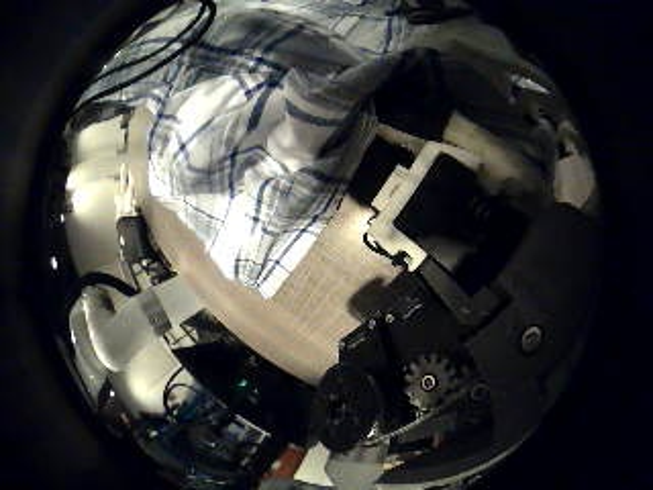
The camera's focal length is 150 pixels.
Operator: How far would I have to move to get from the surface at x=372, y=184 to the surface at x=268, y=358 in a straight line in inches? Format: JSON
Robot: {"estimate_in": 7.9}
Operator: Let me know the depth of the surface at x=370, y=276. [inches] Format: JSON
Robot: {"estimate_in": 3.2}
Operator: What distance separates the surface at x=386, y=292 from the camera in inches? Format: JSON
Robot: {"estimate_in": 3.2}
Operator: Tell me the distance from the viewpoint to the surface at x=352, y=317. [inches] Format: JSON
Robot: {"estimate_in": 3.6}
Operator: Which would the camera see as farther away: the surface at x=372, y=184 or the surface at x=280, y=344? Format: JSON
Robot: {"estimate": "surface at x=280, y=344"}
Operator: How far is the surface at x=386, y=292 from the surface at x=352, y=317 in inches? Format: JSON
Robot: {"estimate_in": 1.1}
Operator: camera to the surface at x=268, y=358 distance pls
[inches] Format: JSON
Robot: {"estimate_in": 5.8}
Operator: The surface at x=298, y=284 is how far from the camera in inches? Format: JSON
Robot: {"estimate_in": 3.9}
